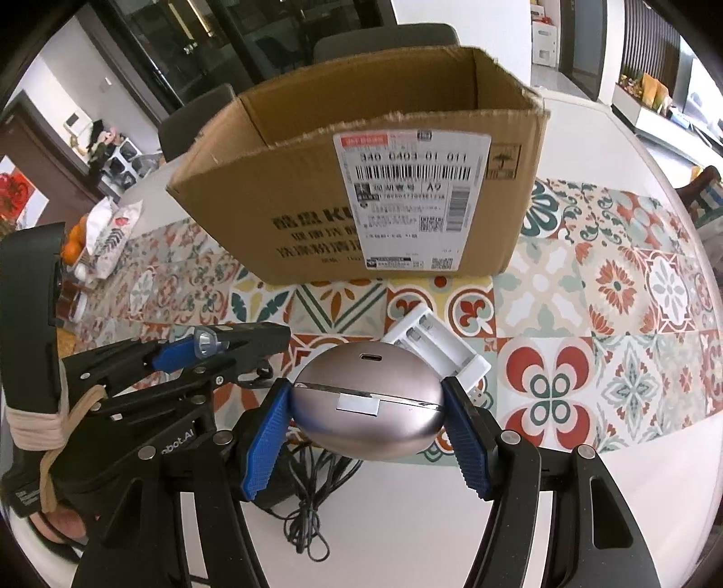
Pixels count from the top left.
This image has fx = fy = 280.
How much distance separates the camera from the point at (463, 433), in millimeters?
84 millimeters, roughly.
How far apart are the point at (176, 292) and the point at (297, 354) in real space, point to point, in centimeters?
Best guess: 22.7 centimeters.
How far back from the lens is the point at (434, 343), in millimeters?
It's about 207 millimeters away.
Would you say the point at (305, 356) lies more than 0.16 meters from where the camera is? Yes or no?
yes
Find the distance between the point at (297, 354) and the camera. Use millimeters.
I'd say 241 millimeters.
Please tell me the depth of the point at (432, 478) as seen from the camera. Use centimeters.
17.5 centimeters or so.
